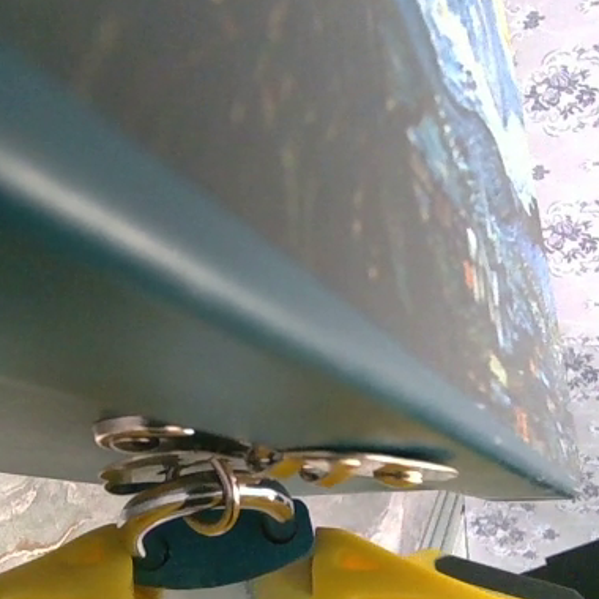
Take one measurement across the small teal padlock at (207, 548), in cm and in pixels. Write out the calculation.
Physical span ≈ 2.3 cm
Opposite edges: (136, 548), (312, 548)
Span in the image = 312 − 136 = 176 px
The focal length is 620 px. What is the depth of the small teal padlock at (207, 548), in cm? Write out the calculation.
Depth = focal length × physical span ÷ span in the image = 620 × 2.3 ÷ 176 = 8.1 cm
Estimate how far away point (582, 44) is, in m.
0.46
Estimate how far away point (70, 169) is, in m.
0.03
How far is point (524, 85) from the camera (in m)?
0.49
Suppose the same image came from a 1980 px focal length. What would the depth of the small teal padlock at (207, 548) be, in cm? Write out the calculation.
Depth = focal length × physical span ÷ span in the image = 1980 × 2.3 ÷ 176 = 25.9 cm
